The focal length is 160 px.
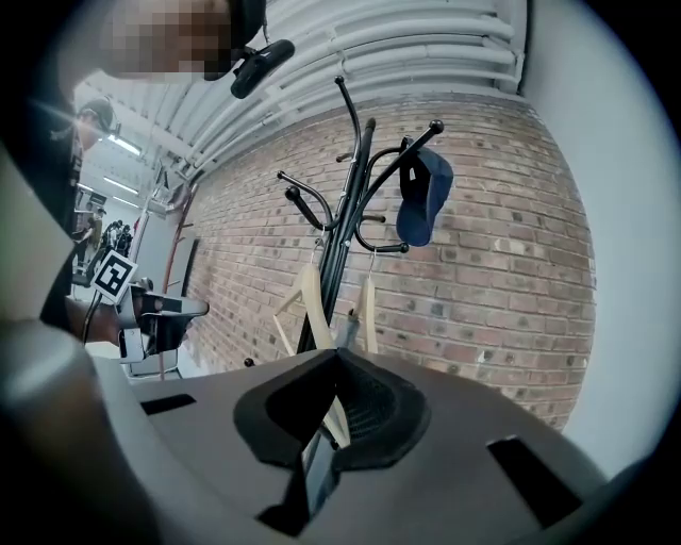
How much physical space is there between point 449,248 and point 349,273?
35.9 cm

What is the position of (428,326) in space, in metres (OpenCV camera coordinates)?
(0.276, 0.176, 0.449)

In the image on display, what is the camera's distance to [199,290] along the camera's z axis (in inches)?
42.96

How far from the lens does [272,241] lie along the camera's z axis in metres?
0.81

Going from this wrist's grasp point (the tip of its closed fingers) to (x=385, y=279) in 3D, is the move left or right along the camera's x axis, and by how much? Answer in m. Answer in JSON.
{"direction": "right", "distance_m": 0.164}

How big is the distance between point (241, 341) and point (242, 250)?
21.32 inches

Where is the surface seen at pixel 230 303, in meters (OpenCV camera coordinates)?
(-0.674, 0.209, 0.863)

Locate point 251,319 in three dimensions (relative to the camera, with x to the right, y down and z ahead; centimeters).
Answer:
(-46.3, 26.2, 75.9)

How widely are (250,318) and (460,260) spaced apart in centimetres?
96.2

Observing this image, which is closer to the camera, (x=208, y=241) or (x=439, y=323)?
(x=439, y=323)

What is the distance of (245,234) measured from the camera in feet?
3.06

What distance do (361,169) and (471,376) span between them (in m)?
0.66

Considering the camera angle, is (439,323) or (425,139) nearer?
(425,139)

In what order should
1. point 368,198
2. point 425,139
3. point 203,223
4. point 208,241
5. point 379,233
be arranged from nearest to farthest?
point 425,139
point 368,198
point 379,233
point 208,241
point 203,223

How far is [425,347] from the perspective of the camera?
439 millimetres

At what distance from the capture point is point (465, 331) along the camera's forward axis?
0.40 meters

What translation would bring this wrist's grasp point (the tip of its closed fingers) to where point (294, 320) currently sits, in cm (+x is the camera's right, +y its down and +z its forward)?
(-18.8, 16.5, 54.5)

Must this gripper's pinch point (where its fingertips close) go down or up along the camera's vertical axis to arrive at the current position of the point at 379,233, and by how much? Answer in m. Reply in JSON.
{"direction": "up", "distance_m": 0.188}

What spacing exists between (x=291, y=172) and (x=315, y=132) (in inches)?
14.70

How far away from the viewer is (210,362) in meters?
0.87

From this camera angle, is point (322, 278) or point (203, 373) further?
point (203, 373)

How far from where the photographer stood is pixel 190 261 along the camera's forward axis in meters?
1.30

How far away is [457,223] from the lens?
46.8 cm

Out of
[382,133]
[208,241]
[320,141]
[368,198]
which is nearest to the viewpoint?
[368,198]

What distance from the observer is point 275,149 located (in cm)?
105.8

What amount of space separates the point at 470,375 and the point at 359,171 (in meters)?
0.65

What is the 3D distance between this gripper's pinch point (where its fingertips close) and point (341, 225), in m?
0.23
